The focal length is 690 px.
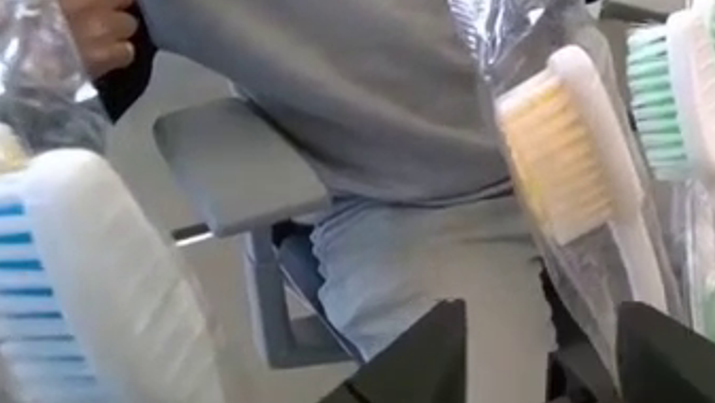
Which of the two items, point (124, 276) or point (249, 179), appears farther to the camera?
point (249, 179)

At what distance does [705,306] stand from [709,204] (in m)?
0.019

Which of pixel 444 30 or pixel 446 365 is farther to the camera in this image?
pixel 444 30

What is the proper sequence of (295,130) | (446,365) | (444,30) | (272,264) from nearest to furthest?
1. (446,365)
2. (444,30)
3. (295,130)
4. (272,264)

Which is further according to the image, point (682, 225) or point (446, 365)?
point (682, 225)

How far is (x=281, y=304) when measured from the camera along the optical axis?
0.848 m

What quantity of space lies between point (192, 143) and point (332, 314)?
0.722 ft

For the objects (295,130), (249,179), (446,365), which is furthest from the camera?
(295,130)

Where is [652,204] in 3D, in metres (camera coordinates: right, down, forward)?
(0.052, 0.001, 0.114)

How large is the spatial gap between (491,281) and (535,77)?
1.855 ft

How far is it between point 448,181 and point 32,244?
2.122 ft

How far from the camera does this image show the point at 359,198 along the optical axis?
761 mm

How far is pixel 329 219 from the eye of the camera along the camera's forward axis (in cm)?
78.2

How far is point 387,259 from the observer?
0.689 m

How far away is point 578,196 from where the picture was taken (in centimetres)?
10.1

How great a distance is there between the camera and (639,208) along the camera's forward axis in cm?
10.4

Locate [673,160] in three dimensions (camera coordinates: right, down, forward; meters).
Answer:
(0.056, -0.007, 0.115)

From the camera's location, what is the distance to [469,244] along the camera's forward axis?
681 millimetres

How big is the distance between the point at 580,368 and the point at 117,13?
337mm

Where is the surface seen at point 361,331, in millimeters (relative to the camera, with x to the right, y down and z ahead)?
(6, 128, 684)

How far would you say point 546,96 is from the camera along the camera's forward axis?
9.5cm

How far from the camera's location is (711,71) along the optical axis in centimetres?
11.1

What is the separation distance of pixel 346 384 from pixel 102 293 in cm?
4.1
